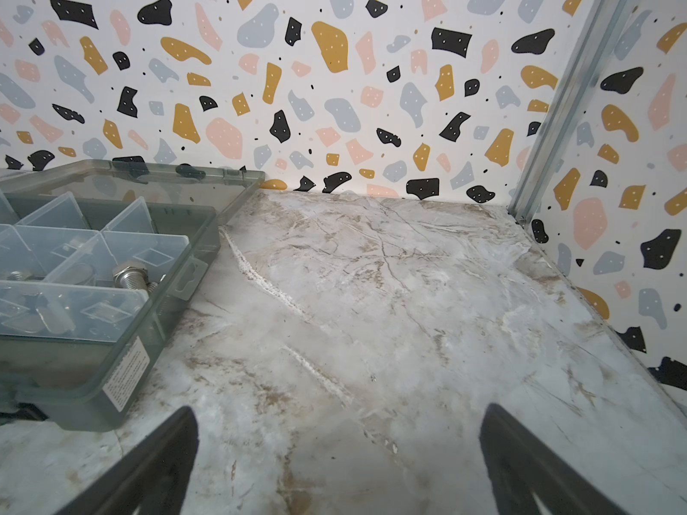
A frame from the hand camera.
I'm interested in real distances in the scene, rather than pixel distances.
the point at column 516, row 374 / the point at column 181, row 85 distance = 0.529 m
the point at column 576, row 201 depth estimate = 0.404 m
far object the point at column 516, row 374 vs the point at column 43, row 27 = the point at column 43, row 27
extra depth of the point at column 441, row 197 over the point at column 181, row 85 = 0.085 m
